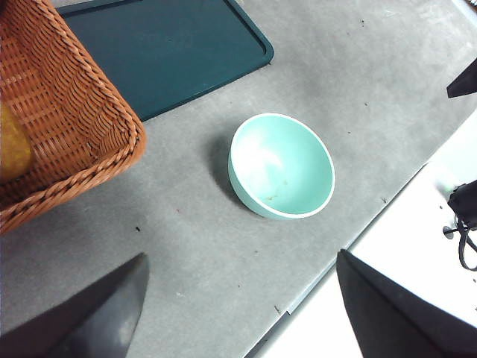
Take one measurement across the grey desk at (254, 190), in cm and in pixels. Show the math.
True span ≈ 25.1 cm
Edges: (174, 109), (328, 265)
Apparent span = √((328 − 174)² + (265 − 109)²) = 219 px
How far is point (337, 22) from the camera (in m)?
0.591
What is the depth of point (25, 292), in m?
0.268
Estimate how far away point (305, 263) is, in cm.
37.4
